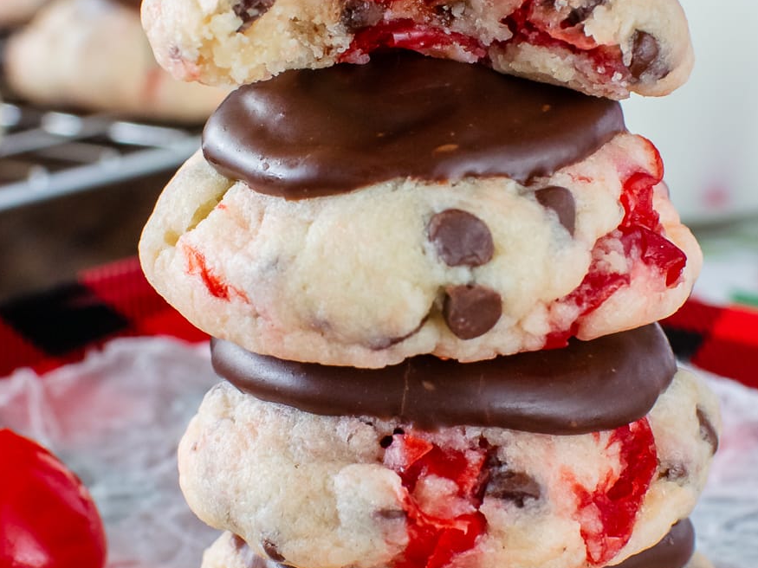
- the red cherry chunk near column 631, row 247 breadth: 0.010 meters
- the stack of cookies near column 437, row 325 → the red cherry chunk near column 631, row 247 length: 0.026 meters
- true length of the chocolate ganache topping near column 473, row 387: 0.052 meters
